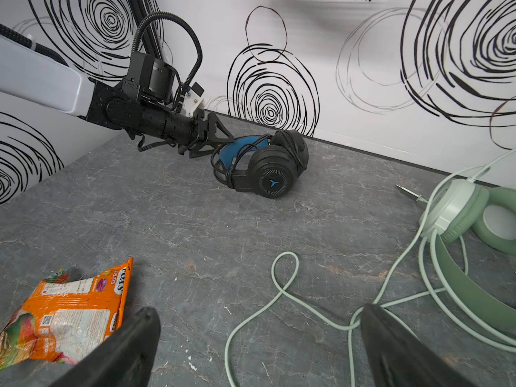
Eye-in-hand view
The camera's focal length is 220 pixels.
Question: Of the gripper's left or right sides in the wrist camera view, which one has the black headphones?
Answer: right

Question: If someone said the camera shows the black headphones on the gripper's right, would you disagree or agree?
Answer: agree

